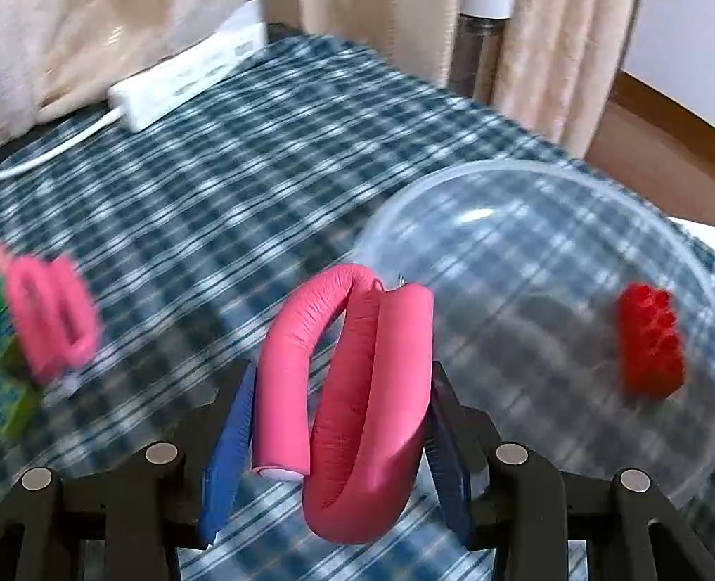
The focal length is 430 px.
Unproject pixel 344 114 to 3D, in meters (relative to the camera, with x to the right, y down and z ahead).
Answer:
(-0.010, -0.150, 0.348)

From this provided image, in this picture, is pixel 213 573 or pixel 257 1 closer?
pixel 213 573

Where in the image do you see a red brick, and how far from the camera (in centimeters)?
[649,344], 19.4 centimeters

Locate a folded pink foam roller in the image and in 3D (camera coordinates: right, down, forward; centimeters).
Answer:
(354, 400), at (-0.1, 2.9, 11.0)

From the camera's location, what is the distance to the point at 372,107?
35.7 centimetres

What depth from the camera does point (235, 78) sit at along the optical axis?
39.5 centimetres

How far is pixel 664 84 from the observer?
1748 millimetres

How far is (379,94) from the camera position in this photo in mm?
372

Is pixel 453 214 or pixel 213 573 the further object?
pixel 453 214

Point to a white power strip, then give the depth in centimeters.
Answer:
(185, 84), 35.6 centimeters

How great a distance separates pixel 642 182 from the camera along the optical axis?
4.894 feet

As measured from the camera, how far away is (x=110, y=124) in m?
0.345

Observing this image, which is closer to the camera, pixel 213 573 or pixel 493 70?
pixel 213 573

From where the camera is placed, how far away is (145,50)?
0.991 feet

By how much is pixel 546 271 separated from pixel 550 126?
1154 mm

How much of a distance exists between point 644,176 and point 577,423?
72.15 inches

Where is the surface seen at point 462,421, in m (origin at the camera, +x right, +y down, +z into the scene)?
(0.022, 0.028, 0.088)

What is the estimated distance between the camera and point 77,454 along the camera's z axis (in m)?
0.171

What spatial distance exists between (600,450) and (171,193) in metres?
0.314

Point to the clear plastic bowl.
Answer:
[488,231]

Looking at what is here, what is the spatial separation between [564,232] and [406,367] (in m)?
0.220
